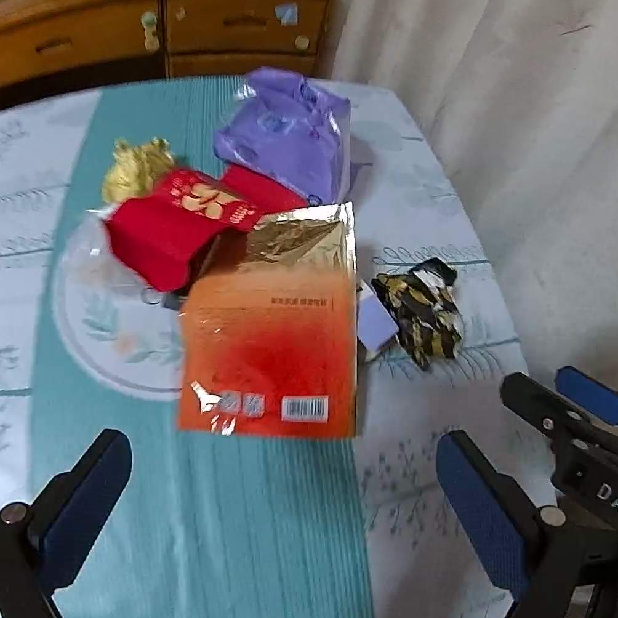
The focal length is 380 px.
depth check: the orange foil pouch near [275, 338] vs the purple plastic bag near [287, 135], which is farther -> The purple plastic bag is the farther one.
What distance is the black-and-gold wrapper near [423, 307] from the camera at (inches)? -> Close to 9.6 inches.
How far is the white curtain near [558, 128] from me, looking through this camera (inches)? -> Its depth is about 9.5 inches.
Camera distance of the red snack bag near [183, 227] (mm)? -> About 243 millimetres from the camera.
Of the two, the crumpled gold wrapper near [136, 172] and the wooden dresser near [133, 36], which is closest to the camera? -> The nearer one is the crumpled gold wrapper.
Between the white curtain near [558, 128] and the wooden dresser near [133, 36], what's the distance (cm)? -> Approximately 77.1 centimetres.
